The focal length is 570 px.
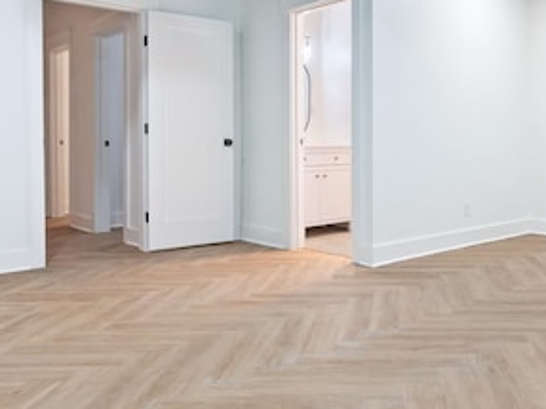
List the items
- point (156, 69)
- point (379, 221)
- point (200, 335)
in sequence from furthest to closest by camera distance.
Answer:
1. point (156, 69)
2. point (379, 221)
3. point (200, 335)

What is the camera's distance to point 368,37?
13.0 ft

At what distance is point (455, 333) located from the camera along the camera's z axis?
270cm

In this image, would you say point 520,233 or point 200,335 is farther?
point 520,233

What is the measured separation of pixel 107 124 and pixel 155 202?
171cm

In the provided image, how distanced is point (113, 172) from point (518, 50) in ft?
14.2

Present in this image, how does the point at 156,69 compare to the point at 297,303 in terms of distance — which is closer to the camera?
the point at 297,303

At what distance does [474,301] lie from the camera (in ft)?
10.4

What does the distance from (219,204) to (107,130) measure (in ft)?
5.82

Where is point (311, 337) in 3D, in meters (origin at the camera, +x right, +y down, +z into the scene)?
(0.20, 0.62, 2.79)

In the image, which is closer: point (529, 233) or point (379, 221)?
point (379, 221)

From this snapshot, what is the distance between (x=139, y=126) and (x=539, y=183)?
3.72 m

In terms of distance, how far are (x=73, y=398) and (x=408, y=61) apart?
10.1 ft

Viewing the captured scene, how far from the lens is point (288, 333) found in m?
2.86

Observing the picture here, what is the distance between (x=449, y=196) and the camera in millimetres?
4554

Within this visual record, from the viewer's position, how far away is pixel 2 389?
248 centimetres

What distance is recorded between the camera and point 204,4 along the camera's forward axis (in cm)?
509

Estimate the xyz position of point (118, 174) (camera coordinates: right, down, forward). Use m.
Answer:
(-1.56, -0.36, 6.43)

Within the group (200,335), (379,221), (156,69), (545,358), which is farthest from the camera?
(156,69)

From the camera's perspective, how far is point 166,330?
9.92 feet

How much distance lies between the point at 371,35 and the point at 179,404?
276 centimetres

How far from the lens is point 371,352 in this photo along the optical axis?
8.36 feet

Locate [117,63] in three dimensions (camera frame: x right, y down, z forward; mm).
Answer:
(-1564, -1482, 6163)
